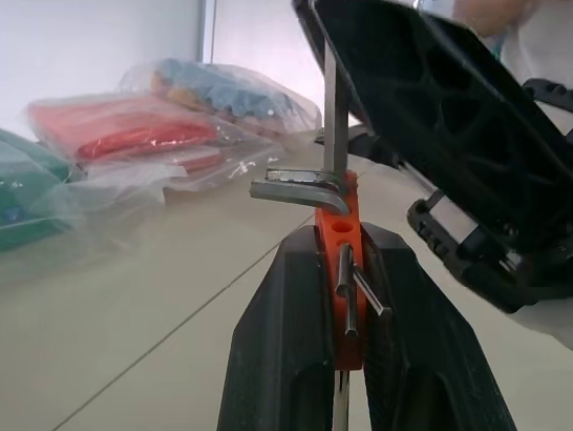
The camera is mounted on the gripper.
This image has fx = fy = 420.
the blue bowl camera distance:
can't see any blue bowl
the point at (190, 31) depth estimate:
1004 mm
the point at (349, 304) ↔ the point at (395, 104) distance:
37 mm
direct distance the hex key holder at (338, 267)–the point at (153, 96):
623 mm
